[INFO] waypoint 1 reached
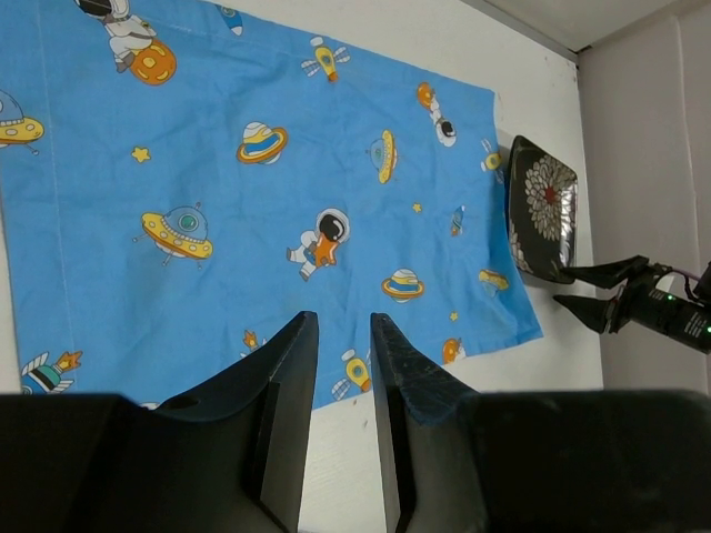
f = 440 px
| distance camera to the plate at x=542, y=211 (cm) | 66.5 |
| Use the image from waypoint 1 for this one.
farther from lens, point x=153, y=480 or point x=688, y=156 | point x=688, y=156 |
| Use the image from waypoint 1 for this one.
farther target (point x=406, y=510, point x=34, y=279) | point x=34, y=279 |
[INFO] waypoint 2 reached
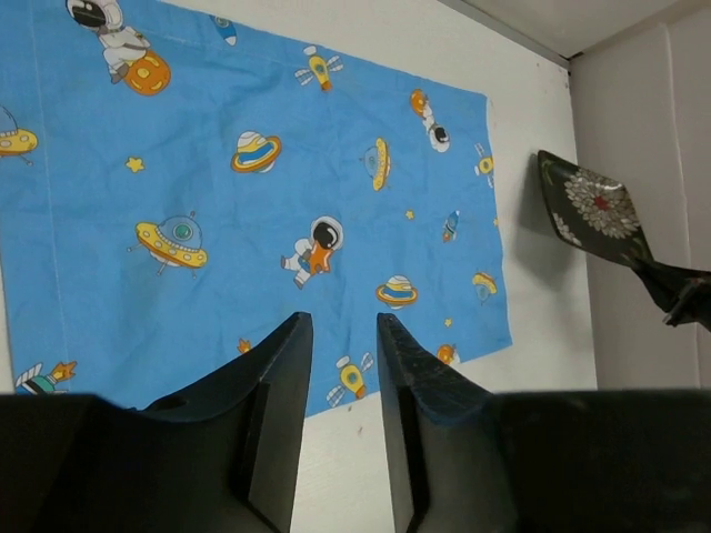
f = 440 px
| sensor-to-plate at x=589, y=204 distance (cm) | 68.7 |
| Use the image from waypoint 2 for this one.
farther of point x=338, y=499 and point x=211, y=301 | point x=338, y=499 |
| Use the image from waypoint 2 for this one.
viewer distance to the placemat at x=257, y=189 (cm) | 38.2 |
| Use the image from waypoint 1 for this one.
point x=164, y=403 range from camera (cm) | 7.8 |
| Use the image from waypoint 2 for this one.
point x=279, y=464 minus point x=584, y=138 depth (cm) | -75.7 |
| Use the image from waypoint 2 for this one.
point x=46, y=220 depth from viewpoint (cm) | 28.5 |
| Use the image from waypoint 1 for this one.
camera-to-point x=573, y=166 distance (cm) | 76.2 |
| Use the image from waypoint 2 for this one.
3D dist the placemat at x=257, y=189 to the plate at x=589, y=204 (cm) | 55.0 |
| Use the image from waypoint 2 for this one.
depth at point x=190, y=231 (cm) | 34.2 |
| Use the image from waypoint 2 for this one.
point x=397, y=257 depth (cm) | 48.8 |
